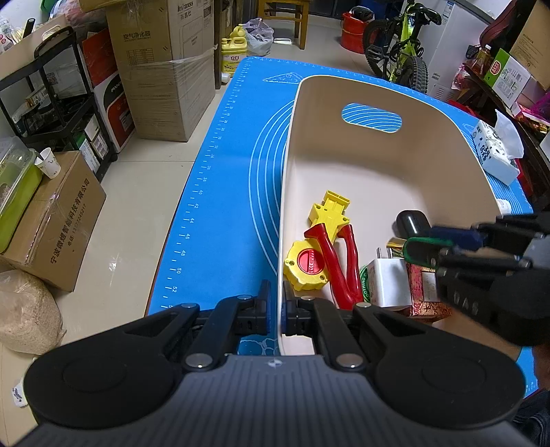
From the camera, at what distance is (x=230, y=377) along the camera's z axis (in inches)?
2.11

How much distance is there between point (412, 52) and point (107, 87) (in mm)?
1172

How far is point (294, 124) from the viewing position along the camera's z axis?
272 mm

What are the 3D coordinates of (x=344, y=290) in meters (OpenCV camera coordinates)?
(0.058, 0.055, 0.207)

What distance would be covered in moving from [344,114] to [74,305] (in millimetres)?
880

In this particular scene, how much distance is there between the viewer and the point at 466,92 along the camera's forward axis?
918 millimetres

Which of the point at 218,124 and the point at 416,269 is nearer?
the point at 416,269

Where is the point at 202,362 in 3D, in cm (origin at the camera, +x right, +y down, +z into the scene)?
(-1.9, 3.5, 5.7)

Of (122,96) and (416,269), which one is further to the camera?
(122,96)

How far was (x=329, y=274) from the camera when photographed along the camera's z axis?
0.717 feet

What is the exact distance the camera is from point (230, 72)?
1.199 meters

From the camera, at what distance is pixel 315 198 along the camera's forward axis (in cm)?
30.0

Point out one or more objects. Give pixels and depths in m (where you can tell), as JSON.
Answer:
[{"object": "black rack", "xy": [58, 103]}, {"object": "tissue pack", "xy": [495, 155]}, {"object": "red box", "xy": [425, 292], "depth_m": 0.207}, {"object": "blue mat", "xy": [223, 179], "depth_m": 0.304}, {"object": "bicycle", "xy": [399, 45], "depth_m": 0.779}, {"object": "cream bin", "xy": [378, 103], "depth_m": 0.264}]

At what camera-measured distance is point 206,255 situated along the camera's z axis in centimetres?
25.2

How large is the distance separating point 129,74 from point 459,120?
1.025m

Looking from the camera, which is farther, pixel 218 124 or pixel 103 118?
pixel 103 118

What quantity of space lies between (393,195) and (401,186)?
0.99 inches

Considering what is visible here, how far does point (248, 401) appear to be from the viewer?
46mm
